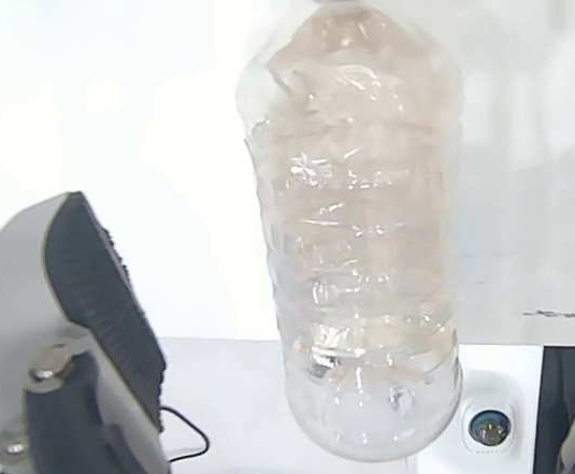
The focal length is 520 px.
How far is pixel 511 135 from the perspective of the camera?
0.181 meters

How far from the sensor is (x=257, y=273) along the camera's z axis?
22.9cm

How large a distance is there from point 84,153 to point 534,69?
0.177 meters

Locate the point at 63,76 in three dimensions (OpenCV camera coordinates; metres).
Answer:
(-0.085, -0.061, 0.203)

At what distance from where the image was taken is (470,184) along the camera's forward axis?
7.61 inches

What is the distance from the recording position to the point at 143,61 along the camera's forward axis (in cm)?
19.4

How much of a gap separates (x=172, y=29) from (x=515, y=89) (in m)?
0.125

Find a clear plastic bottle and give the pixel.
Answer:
(360, 174)

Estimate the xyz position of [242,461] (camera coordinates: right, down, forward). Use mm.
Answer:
(-98, 499, 1180)

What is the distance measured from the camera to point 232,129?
20.0 centimetres

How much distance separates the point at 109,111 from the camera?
8.11 inches

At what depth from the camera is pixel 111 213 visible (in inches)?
9.00

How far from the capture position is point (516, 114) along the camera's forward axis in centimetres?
17.7
